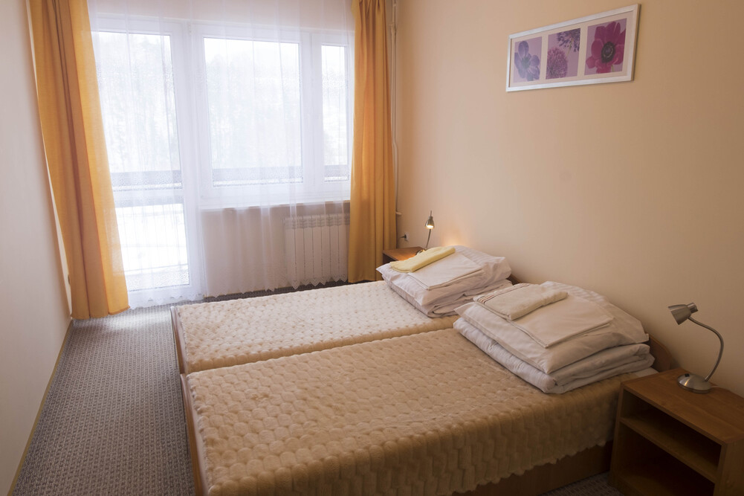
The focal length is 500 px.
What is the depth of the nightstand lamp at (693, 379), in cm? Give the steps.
Edge pixels: (693, 302), (704, 393)
Actual span ≈ 37.0 cm
Apparent span = √((704 - 693)² + (393 - 302)²) = 92 px
Depth = focal length × actual span / apparent span = 500 × 37.0 / 92 = 201.1 cm
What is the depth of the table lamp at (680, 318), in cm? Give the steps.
Edge pixels: (693, 302), (705, 393)
Actual span ≈ 36.9 cm
Apparent span = √((705 - 693)² + (393 - 302)²) = 92 px
Depth = focal length × actual span / apparent span = 500 × 36.9 / 92 = 200.5 cm
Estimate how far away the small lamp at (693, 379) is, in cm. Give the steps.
Edge pixels: (693, 302), (704, 393)
Actual span ≈ 37.0 cm
Apparent span = √((704 - 693)² + (393 - 302)²) = 92 px
Depth = focal length × actual span / apparent span = 500 × 37.0 / 92 = 201.1 cm
